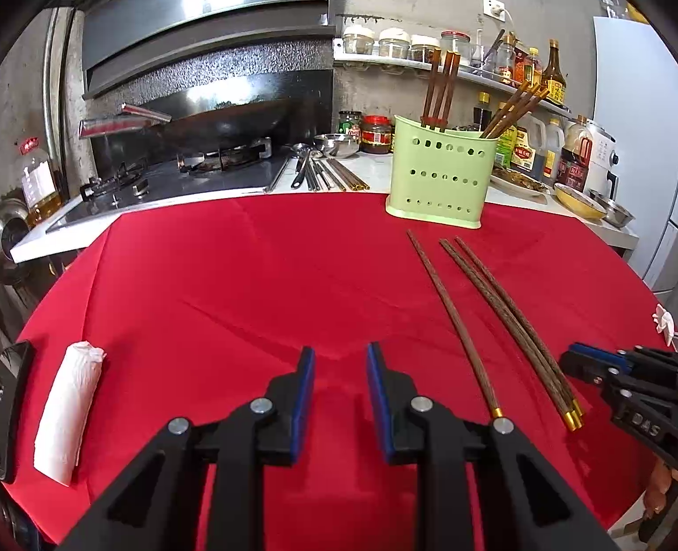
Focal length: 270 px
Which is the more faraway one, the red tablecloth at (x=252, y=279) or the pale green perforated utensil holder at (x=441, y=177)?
The pale green perforated utensil holder.

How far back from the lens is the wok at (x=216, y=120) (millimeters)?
416 millimeters.

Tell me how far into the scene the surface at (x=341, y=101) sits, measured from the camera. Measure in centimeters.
69.7 centimeters.

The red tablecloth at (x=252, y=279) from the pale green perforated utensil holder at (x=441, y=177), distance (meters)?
0.261 meters.

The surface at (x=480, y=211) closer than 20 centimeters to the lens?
No.

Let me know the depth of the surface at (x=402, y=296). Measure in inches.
9.1 inches.

